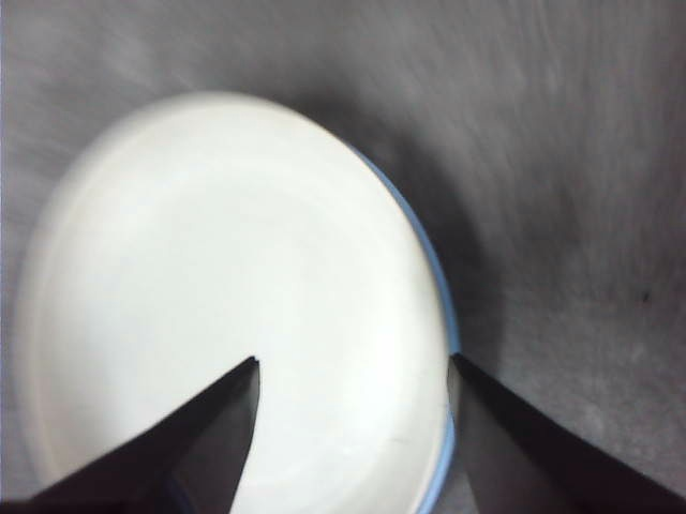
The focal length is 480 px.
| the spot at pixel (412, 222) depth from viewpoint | 0.166 meters |
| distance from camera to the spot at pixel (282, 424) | 0.204 meters |
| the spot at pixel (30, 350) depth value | 0.240 meters |
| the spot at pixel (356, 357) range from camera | 0.193 meters |
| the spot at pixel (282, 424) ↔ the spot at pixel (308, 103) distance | 0.147 meters |
